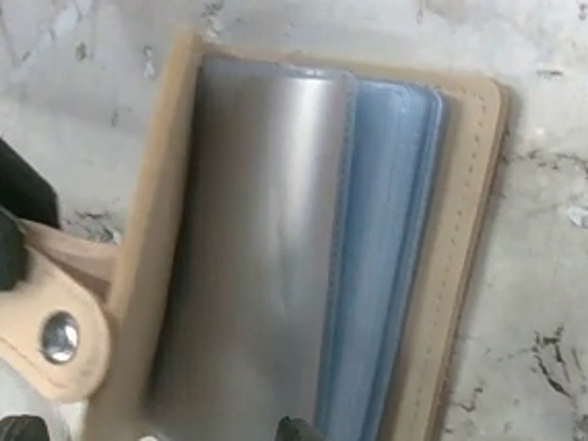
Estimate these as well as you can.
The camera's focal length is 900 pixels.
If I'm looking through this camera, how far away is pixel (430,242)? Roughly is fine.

Around 19 cm.

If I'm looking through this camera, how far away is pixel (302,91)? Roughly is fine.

Around 18 cm.

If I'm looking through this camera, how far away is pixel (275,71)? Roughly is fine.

Around 18 cm.

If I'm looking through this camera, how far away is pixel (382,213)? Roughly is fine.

Around 18 cm.

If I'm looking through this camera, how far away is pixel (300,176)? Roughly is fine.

Around 18 cm.

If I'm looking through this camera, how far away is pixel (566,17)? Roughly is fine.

Around 18 cm.

